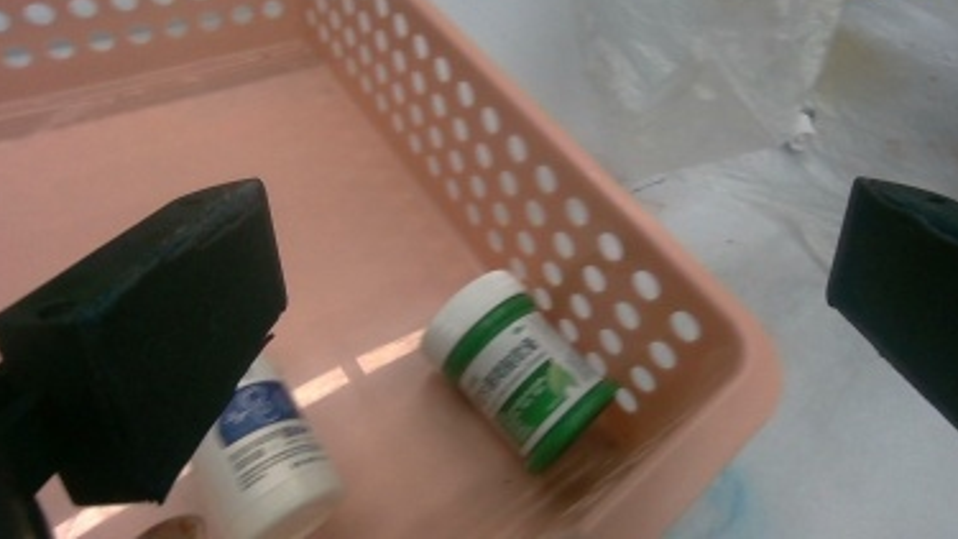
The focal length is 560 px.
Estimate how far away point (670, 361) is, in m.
0.154
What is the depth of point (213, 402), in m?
0.067
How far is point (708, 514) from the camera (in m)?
0.184
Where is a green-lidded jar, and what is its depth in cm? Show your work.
Pixel: (519, 366)
Edge pixels: (453, 299), (581, 435)
Size in pixels = √((581 − 453)² + (435 − 299)²) = 187 px
Actual size ≈ 5.5 cm
Distance = focal length × actual size ÷ size in pixels = 560 × 5.5 ÷ 187 = 16.5 cm
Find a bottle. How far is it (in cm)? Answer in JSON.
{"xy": [261, 450], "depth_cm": 14.3}
